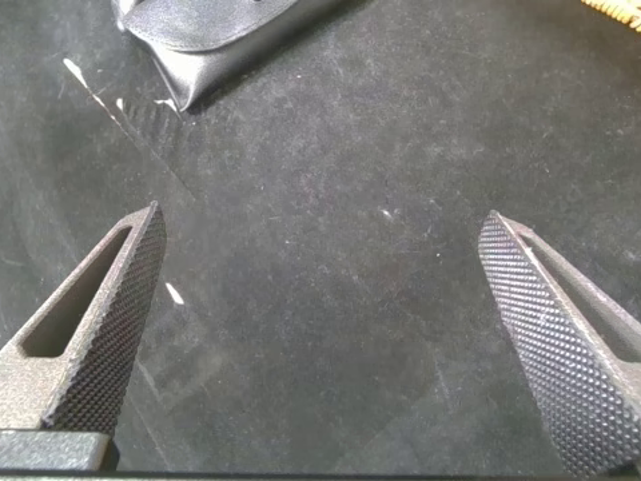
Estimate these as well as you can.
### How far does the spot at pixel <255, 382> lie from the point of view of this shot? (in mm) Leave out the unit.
237

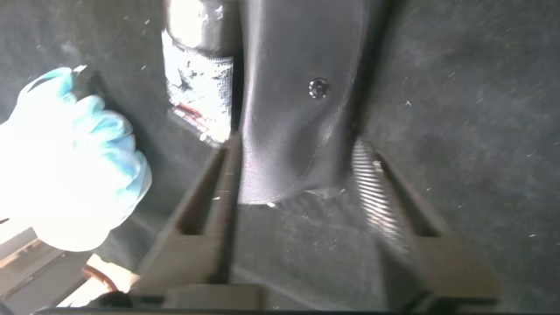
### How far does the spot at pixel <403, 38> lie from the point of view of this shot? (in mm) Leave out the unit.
140

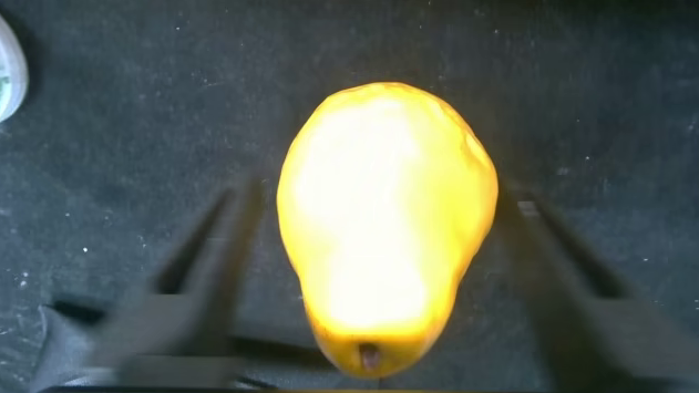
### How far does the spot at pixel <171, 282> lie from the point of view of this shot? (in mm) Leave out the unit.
81

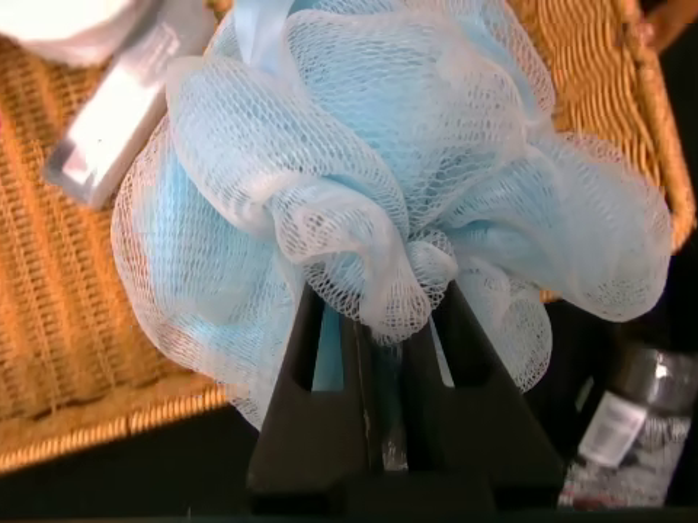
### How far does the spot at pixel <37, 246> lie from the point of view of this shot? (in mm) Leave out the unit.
261

